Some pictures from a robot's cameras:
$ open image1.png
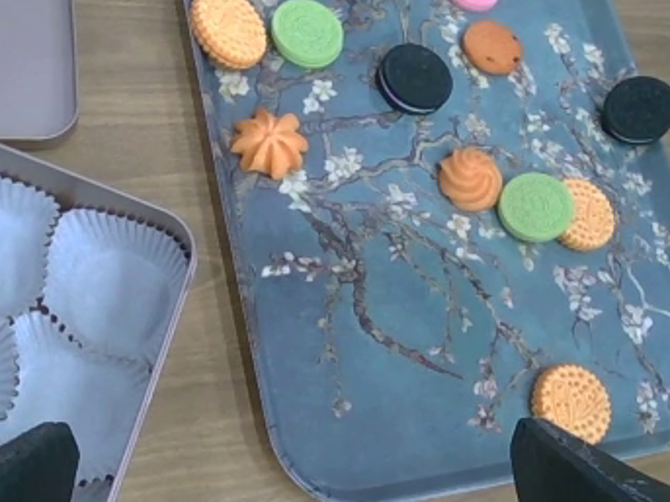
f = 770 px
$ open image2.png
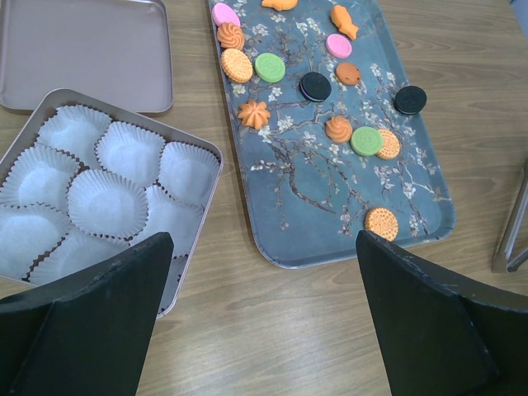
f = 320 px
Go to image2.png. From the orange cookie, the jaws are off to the left as seen in the photo.
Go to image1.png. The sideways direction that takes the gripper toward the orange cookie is right.
